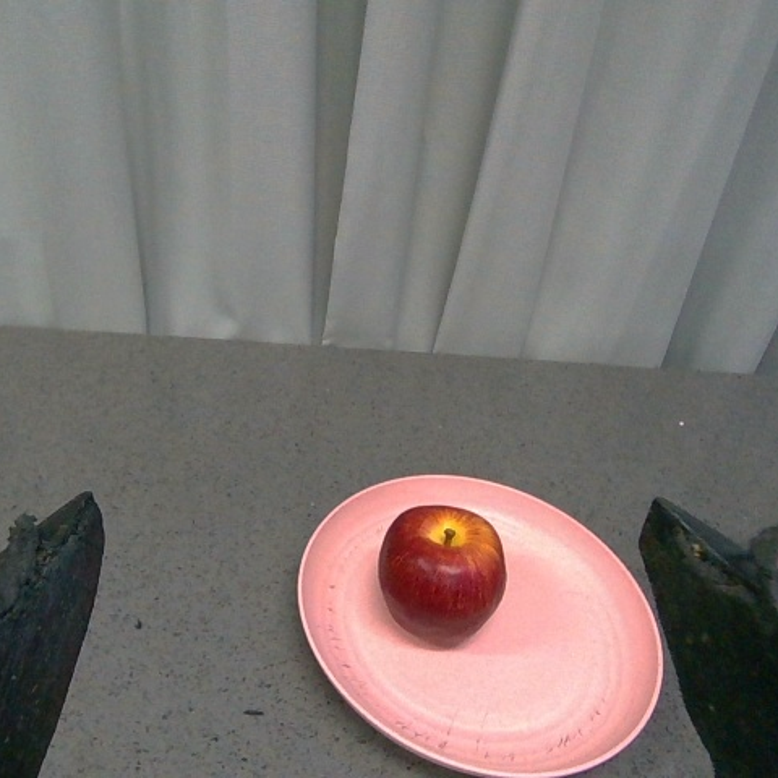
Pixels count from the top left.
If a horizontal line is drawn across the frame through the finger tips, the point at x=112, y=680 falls below it.
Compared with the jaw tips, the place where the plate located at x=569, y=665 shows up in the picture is lower.
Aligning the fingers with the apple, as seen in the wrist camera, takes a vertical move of 20.5 centimetres down.
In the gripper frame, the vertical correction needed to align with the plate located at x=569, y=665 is 27.4 centimetres down.
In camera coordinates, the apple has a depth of 37.2 centimetres.
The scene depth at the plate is 39.7 centimetres.
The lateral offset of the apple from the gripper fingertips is 6.8 centimetres right.
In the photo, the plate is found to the right of the gripper.
